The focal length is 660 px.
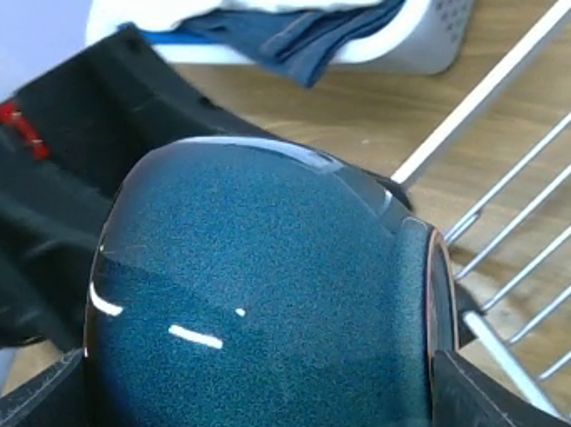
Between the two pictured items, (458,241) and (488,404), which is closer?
(488,404)

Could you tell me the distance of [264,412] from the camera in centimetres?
12.5

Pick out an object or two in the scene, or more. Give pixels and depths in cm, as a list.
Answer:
- dark teal glazed ceramic bowl (254,361): 12.6 cm

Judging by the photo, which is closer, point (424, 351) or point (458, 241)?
point (424, 351)

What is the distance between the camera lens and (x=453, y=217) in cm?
42.5

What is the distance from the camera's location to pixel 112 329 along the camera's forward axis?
0.133 meters

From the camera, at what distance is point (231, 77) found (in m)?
0.612

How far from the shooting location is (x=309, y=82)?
0.379 metres

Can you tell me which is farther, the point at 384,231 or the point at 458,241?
the point at 458,241

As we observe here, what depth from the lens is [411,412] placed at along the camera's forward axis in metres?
0.135

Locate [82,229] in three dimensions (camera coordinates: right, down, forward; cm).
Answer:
(-5.4, 0.4, 17.4)

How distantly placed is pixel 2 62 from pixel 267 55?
19.9cm

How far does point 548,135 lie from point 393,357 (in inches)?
11.96

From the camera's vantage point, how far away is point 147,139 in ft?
0.764

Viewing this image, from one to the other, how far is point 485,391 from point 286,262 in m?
0.046

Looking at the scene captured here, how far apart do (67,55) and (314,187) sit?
67.9 cm

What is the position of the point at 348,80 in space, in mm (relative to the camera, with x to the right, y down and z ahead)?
(48, -101, 517)

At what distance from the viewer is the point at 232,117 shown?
0.240m
